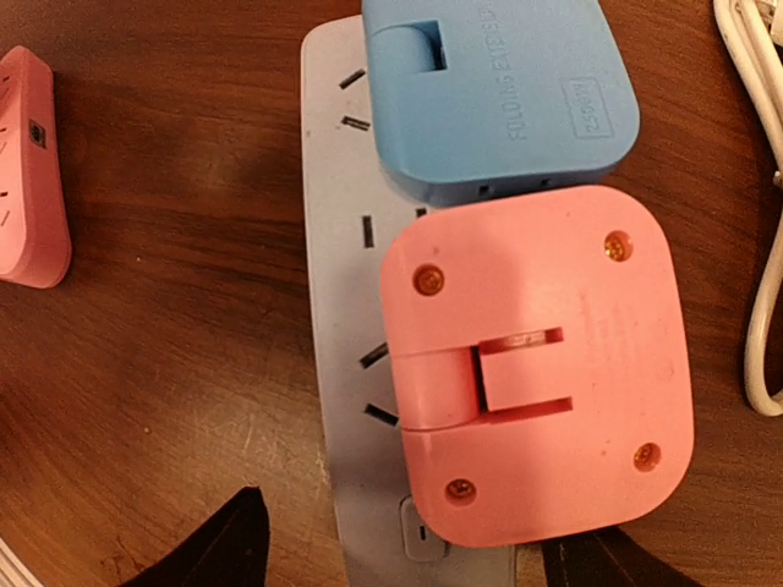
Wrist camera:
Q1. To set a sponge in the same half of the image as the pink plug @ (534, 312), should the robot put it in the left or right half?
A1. right

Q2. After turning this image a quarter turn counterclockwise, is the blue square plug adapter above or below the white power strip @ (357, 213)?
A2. above

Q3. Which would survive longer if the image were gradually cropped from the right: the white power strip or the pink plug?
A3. the white power strip

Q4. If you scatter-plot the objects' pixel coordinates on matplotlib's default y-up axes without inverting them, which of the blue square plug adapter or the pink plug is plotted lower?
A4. the blue square plug adapter

